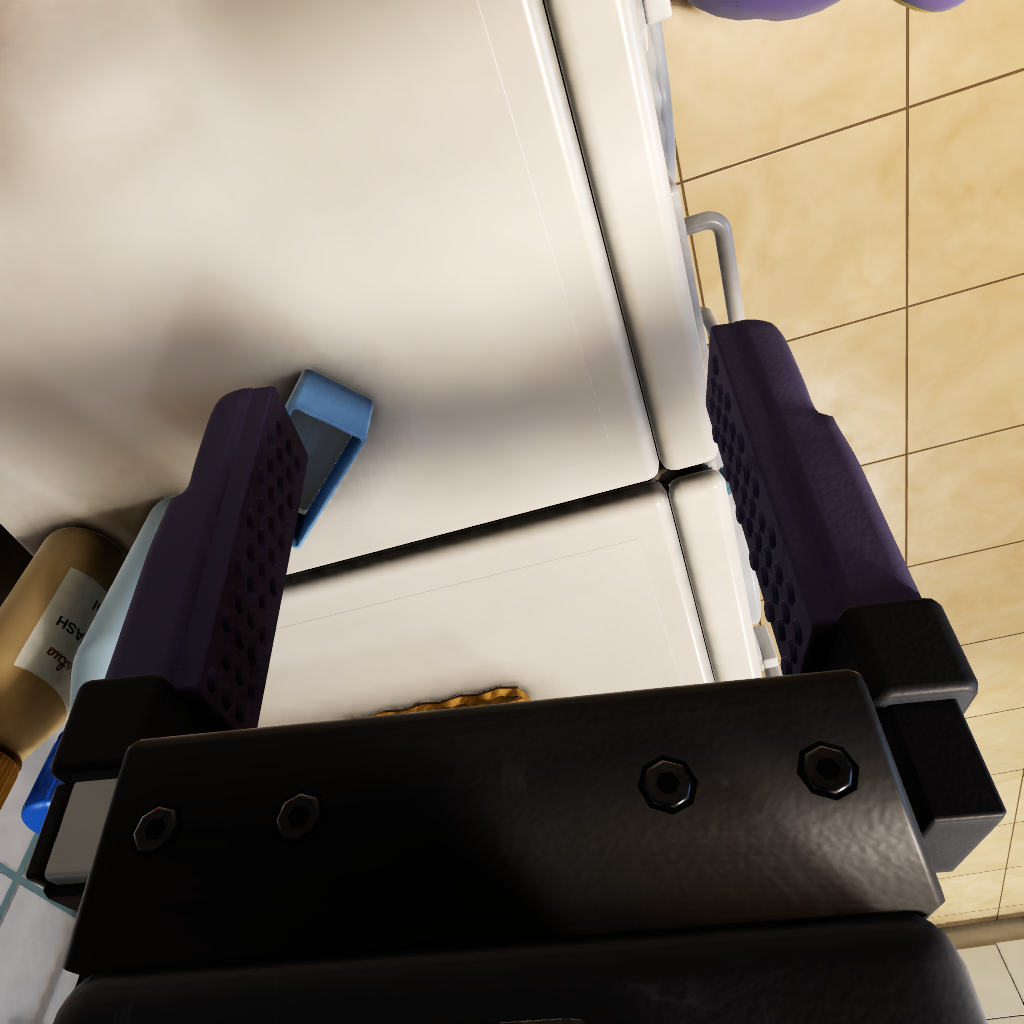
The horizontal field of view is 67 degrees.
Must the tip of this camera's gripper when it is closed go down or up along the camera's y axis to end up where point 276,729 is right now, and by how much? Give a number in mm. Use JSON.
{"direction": "down", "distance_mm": 40}

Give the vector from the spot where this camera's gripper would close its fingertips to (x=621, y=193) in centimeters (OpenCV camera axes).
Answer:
(6.6, -16.4, 31.9)

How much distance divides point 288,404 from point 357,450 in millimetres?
53

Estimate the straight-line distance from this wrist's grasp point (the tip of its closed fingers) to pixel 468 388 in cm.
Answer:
40.1

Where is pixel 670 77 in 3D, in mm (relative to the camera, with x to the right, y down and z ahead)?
(232, -636, 1138)

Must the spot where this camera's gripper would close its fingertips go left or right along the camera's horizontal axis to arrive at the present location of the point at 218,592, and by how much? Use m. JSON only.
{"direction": "left", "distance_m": 0.034}

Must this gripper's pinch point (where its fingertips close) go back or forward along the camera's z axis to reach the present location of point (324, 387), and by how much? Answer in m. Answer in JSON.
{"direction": "forward", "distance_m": 0.377}

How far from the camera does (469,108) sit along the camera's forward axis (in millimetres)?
414

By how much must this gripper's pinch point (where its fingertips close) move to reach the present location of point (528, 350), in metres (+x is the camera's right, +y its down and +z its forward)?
(0.013, -0.086, 0.378)

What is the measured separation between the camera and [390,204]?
446 millimetres

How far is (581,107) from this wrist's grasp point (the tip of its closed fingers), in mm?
355

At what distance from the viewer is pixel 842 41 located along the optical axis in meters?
1.11

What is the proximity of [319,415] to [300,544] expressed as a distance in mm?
111

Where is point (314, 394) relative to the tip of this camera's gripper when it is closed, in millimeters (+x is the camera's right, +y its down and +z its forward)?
(-123, -55, 366)

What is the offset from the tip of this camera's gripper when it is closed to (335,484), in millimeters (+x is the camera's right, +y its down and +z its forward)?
(-115, 1, 388)

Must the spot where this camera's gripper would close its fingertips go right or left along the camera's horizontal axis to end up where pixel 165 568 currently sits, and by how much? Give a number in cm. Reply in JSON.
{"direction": "left", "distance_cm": 4.2}

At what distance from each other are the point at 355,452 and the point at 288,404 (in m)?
0.05

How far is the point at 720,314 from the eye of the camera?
138.0 centimetres

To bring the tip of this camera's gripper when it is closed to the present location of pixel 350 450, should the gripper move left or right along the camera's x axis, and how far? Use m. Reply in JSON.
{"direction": "left", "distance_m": 0.104}

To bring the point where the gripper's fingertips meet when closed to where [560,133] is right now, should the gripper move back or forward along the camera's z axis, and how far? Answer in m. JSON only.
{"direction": "forward", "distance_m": 0.295}
